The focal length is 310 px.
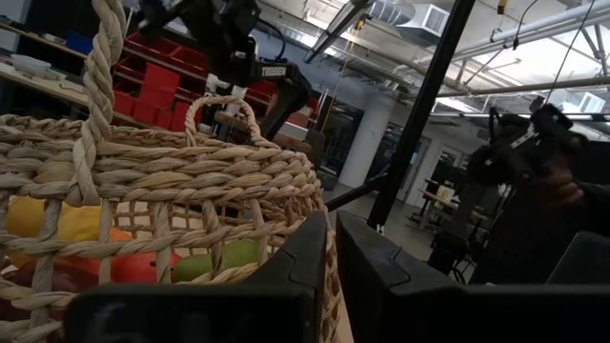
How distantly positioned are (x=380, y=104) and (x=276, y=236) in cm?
521.8

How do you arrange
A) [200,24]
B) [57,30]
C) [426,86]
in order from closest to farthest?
[200,24], [426,86], [57,30]

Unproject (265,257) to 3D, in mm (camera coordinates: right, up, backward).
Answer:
(-24, -49, -181)

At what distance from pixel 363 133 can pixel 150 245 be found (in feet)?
16.76

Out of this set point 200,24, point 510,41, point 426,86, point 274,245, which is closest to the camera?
point 274,245

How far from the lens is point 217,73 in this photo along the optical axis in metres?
0.60

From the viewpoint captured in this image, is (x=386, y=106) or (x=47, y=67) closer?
(x=47, y=67)

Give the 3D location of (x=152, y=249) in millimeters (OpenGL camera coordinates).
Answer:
(-74, -36, -148)

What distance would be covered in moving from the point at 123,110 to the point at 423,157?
166.69 inches

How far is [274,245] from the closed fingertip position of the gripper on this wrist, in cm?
8.8

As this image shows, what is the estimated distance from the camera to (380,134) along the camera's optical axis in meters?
5.11

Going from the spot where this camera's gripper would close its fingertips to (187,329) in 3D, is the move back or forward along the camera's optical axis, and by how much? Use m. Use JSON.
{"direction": "back", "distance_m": 0.075}

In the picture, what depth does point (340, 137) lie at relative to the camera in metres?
5.08

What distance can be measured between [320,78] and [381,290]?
5.27 metres

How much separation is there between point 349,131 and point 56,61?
447.1 cm

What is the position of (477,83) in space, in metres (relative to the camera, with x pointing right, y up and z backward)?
(2.665, 1.430, -4.809)

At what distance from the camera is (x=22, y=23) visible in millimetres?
4549

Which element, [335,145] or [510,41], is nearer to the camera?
[510,41]

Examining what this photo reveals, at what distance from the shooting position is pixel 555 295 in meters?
0.04

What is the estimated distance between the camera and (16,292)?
0.448 feet

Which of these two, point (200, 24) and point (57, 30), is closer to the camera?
point (200, 24)

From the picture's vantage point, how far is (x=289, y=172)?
20.7cm

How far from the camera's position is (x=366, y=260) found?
0.07 meters

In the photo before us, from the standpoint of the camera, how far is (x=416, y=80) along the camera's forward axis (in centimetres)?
505.2

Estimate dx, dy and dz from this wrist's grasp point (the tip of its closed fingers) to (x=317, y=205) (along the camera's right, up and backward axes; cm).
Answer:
(-0.2, -0.4, -12.6)

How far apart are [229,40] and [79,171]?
1.507 ft

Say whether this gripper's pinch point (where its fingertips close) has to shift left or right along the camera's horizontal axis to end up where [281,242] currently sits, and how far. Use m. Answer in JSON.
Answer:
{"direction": "left", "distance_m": 0.026}
